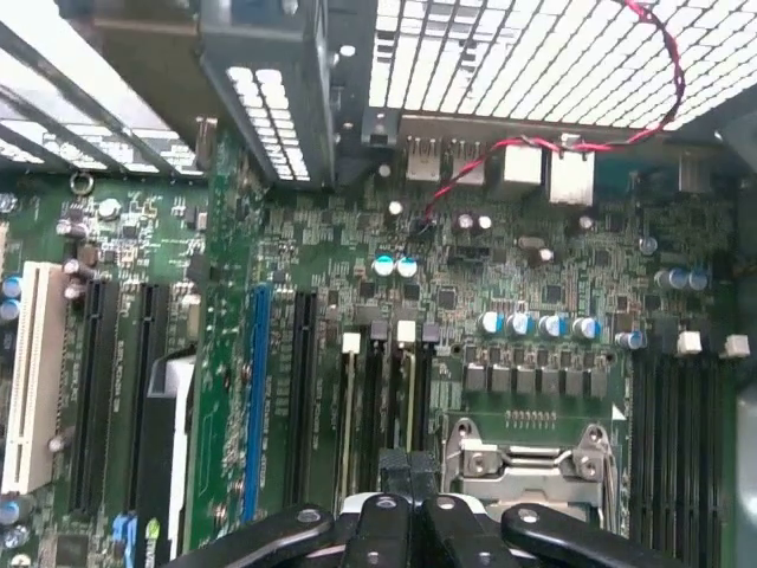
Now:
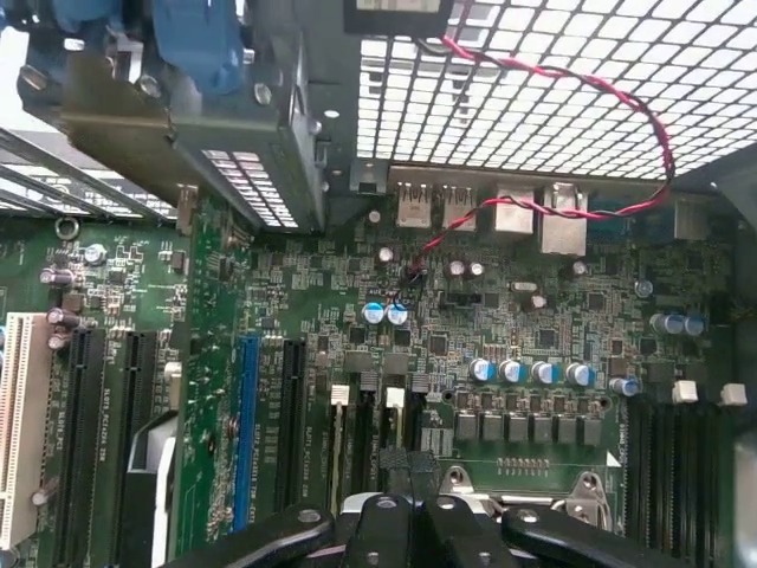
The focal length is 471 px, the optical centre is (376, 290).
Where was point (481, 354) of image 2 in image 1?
[489, 308]
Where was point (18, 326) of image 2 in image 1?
[35, 276]
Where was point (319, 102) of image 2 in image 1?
[337, 33]
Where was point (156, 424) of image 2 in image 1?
[174, 356]
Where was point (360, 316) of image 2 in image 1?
[370, 270]
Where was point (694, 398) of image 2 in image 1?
[699, 348]
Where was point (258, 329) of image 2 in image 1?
[269, 283]
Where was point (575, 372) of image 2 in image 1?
[582, 325]
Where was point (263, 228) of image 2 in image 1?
[275, 183]
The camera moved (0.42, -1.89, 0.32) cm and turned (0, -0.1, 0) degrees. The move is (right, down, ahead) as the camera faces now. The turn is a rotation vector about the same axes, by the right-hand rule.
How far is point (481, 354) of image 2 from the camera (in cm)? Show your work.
Match in image 1: (489, 308)
Lens distortion: small
With the camera's turn undone = (489, 308) rotated by (0, 0.1, 0) degrees = (490, 308)
Parallax in y = 308 - 354 = -46 px
Pixels from centre = 308 - 290 = 18 px
Depth = (focal length × move down - pixels from centre × move ahead) / parallax = (471 × (-1.89) - 18 × 0.32) / (-46) = (-890.19 - 5.76) / (-46) = -895.95 / (-46) = 19.5 cm
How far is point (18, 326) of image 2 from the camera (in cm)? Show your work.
Match in image 1: (35, 276)
Lens distortion: small
With the camera's turn undone = (35, 276) rotated by (0, 0.1, 0) degrees = (36, 276)
Parallax in y = 276 - 326 = -50 px
Pixels from centre = 276 - 290 = -14 px
Depth = (focal length × move down - pixels from centre × move ahead) / parallax = (471 × (-1.89) - (-14) × 0.32) / (-50) = (-890.19 - (-4.48)) / (-50) = -885.71 / (-50) = 17.7 cm
